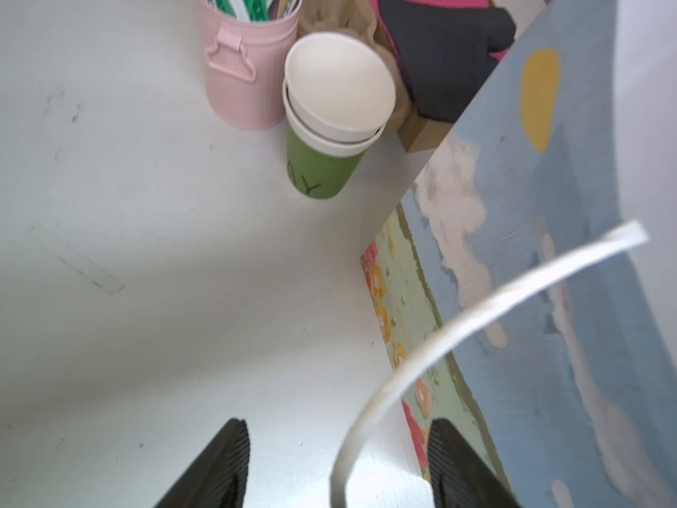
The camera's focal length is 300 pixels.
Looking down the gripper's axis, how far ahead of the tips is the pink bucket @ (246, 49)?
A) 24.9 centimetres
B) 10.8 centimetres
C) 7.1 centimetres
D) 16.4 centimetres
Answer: A
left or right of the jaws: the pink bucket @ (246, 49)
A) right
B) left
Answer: B
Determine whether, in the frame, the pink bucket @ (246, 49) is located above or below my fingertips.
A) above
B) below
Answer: A
